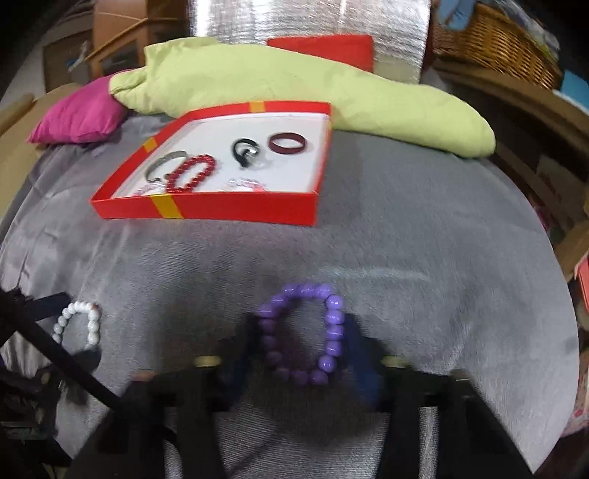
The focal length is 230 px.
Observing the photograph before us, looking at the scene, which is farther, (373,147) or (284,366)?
(373,147)

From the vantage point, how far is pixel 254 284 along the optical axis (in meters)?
0.140

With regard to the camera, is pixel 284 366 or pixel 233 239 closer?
pixel 284 366

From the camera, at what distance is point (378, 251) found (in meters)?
0.160

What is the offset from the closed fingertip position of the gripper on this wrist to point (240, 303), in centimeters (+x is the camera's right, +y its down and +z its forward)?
(-3.6, -1.0, 0.2)

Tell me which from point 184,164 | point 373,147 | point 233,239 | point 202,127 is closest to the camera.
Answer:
point 233,239

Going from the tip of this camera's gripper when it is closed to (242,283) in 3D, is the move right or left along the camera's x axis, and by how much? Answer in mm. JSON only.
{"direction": "left", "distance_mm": 37}

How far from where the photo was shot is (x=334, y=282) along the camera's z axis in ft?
0.465

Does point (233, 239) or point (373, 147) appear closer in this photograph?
point (233, 239)

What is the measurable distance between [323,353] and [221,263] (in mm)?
89

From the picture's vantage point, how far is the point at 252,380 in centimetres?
10.5

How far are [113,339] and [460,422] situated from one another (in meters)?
0.188

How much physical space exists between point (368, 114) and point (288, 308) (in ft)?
1.077

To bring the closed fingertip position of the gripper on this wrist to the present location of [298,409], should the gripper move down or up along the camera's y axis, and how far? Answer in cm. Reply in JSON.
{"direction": "down", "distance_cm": 3.9}

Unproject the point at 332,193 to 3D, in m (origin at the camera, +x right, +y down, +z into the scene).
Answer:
(0.032, -0.061, 0.201)

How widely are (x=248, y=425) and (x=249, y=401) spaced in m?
0.014

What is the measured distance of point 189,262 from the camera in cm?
14.9

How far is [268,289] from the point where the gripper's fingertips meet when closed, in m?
0.028

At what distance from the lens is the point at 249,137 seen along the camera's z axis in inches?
10.56

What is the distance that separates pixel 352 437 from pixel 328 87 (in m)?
0.424

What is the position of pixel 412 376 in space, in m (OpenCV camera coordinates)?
(0.041, 0.042, 0.066)

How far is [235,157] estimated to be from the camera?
0.733ft

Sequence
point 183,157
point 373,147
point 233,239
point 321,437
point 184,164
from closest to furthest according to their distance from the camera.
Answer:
point 321,437
point 233,239
point 184,164
point 183,157
point 373,147

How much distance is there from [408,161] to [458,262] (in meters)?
0.179

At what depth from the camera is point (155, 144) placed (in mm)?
268

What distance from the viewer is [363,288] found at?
0.139 metres

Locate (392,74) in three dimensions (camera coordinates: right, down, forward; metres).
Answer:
(0.367, -0.722, 0.608)
